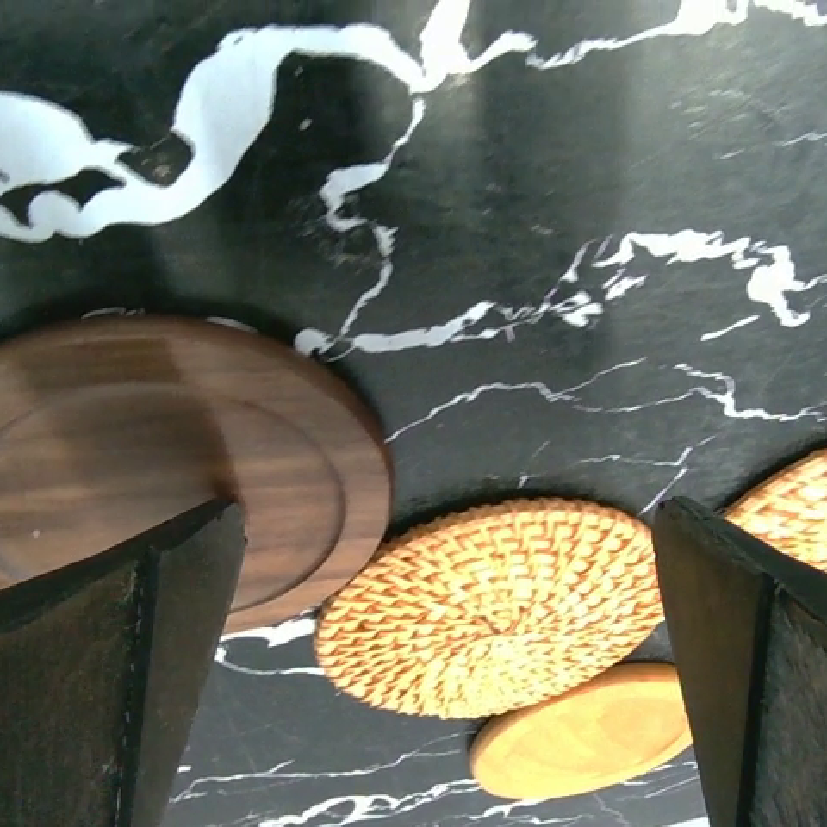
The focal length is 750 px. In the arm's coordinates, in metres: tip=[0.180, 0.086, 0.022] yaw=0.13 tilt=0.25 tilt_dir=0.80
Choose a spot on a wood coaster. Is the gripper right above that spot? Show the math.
Wood coaster: pixel (111, 421)
Spot straight below the gripper: (428, 456)
Gap right in the image ≈ -0.056 m
Gap up in the image ≈ 0.025 m
Image right, in the arm's axes = (cos(yaw), sin(yaw)) = (cos(0.13), sin(0.13)) = (0.992, 0.130)
Image up, in the arm's axes = (-sin(yaw), cos(yaw)) = (-0.130, 0.992)
Move = gap right × image right + gap up × image up = -0.056 × (0.992, 0.130) + 0.025 × (-0.130, 0.992) = (-0.059, 0.018) m
Goal = tip + move = (0.180, 0.086) + (-0.059, 0.018) = (0.121, 0.104) m
Length of the move = √((-0.059)² + 0.018²) = 0.062 m
Lined up (within 0.02 m)? 0.062 ≥ 0.02, so no
